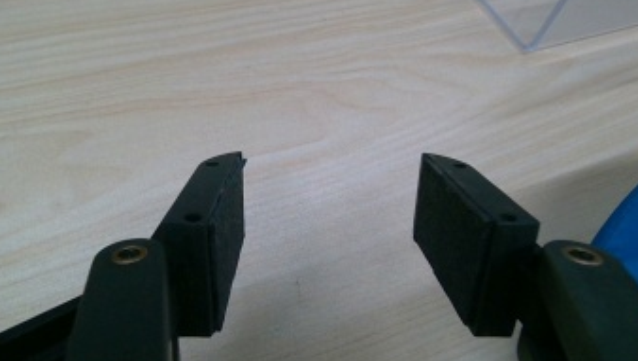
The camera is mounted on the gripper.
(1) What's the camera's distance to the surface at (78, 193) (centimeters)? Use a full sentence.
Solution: From the lens, the surface at (78, 193) is about 13.6 cm away.
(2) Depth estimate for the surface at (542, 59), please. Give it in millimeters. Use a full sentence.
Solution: From the viewpoint of this photo, the surface at (542, 59) is 194 mm away.
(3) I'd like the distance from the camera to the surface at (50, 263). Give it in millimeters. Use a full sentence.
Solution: The estimated depth of the surface at (50, 263) from the camera is 123 mm.
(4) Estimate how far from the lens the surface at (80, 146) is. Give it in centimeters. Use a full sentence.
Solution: Measured from the camera, the surface at (80, 146) is 14.5 cm away.
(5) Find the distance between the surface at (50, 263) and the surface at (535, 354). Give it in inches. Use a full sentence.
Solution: The real-world distance between the surface at (50, 263) and the surface at (535, 354) is approximately 5.2 in.
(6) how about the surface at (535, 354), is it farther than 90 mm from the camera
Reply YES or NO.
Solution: NO
